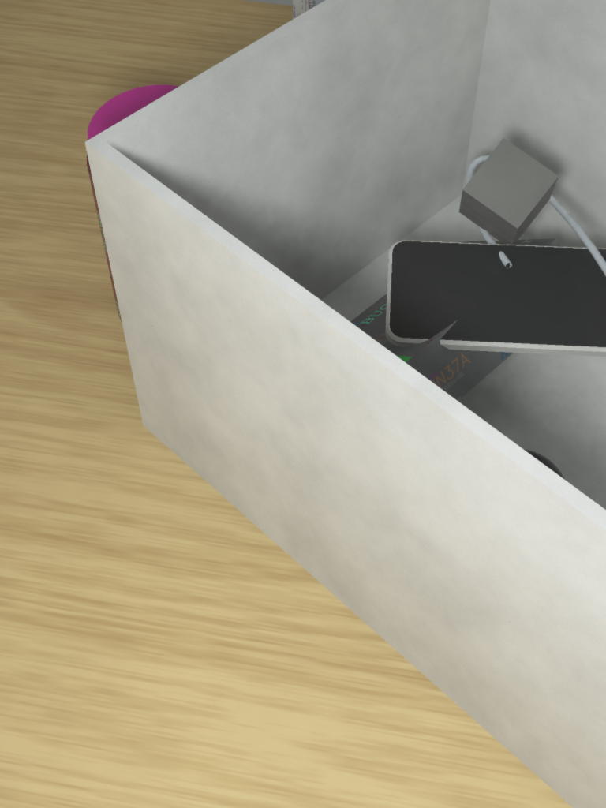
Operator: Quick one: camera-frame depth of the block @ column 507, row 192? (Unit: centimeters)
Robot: 61.5
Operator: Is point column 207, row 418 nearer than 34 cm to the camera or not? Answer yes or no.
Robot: No
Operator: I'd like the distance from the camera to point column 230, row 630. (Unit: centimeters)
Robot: 59.7
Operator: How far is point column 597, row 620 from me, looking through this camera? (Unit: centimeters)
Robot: 41.9
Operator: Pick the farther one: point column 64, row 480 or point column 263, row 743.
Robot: point column 64, row 480
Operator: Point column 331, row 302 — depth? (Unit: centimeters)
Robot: 73.5
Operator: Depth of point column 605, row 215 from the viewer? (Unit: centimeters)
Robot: 70.6
